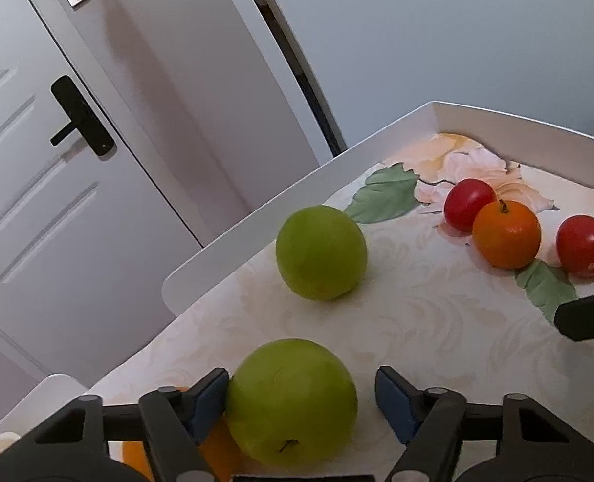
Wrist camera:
Is the gap between the camera and the spot at (559,95) smaller than 0.9m? -> yes
quick q: the green apple at (291,401) under 0.055m from the cam? -> no
which is nearer, the spot at (368,89) or the orange at (215,452)
Reply in plain English. -> The orange at (215,452), I think.
Under 2m from the camera, the spot at (136,305)? -> yes
The spot at (121,323) closer than 2m to the lens? -> yes
What depth would a depth sensor at the camera report for the spot at (275,301)? A rough figure will do. Reply in plain English. -> The camera is 0.23m from the spot at (275,301).
If you stretched a string from the spot at (388,193) straight to the orange at (215,452), how long would it be? A rough figure will do. Reply in plain English. -> Best guess: 0.21m.
